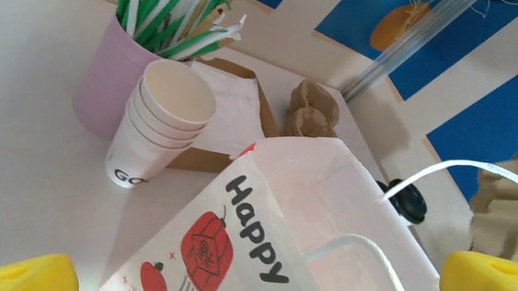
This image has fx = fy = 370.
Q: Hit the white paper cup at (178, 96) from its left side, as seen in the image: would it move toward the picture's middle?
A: yes
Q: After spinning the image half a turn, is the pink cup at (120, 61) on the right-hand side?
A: yes
